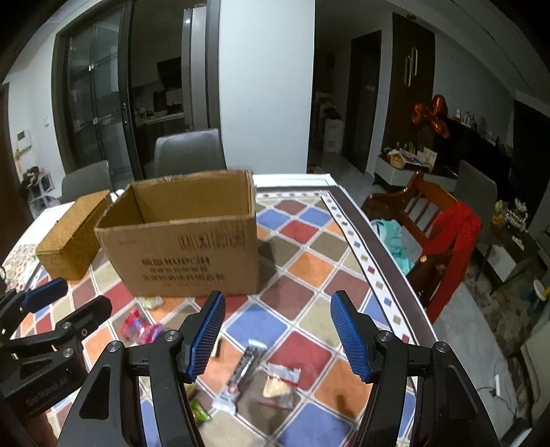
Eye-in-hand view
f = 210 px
From the viewpoint of this photo, the point at (218, 79) is 101.1 centimetres away.
Measured from the camera, the farther of the point at (154, 311) and the point at (408, 121) is the point at (408, 121).
The distance from the camera to the point at (272, 334) is 27.6 centimetres.
From the lens, the point at (283, 135) is about 131.3 centimetres away.
Looking through the camera, the point at (111, 323) is about 25.5 centimetres away.
The picture puts the point at (356, 93) at a depth of 255.4 centimetres.
